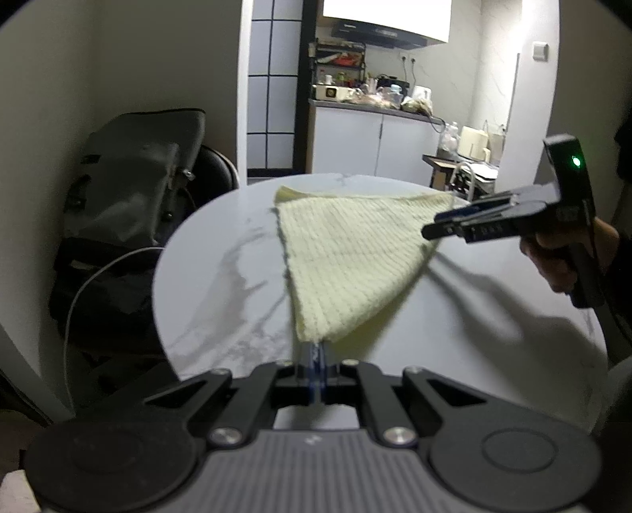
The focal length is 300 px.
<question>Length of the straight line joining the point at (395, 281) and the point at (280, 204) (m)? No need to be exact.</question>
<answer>Roughly 0.21 metres.</answer>
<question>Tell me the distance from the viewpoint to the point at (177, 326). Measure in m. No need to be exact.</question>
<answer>Roughly 0.21 metres.</answer>
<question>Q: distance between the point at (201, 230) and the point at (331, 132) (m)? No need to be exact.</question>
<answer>Roughly 1.85 metres.</answer>
